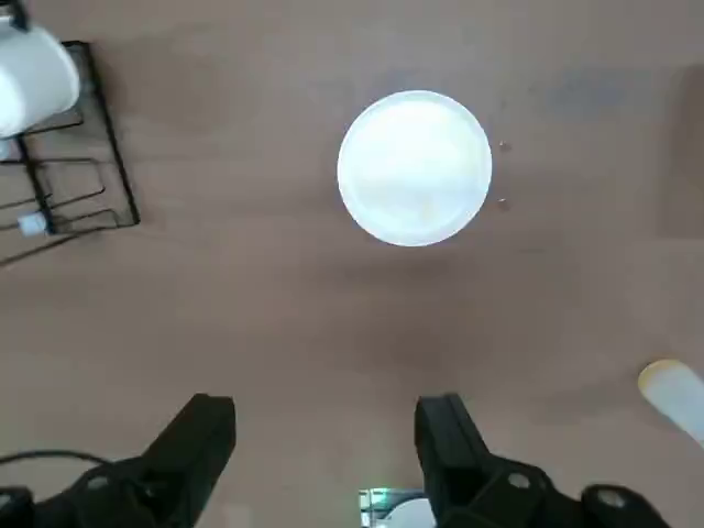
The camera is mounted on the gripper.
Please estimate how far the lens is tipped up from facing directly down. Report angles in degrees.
19

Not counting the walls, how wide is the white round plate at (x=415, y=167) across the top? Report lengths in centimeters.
16.9

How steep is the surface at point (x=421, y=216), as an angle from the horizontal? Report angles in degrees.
9

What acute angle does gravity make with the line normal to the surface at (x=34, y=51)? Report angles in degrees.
81

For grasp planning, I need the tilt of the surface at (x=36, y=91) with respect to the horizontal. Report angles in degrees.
83

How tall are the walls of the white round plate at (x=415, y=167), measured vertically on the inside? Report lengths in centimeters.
1.4

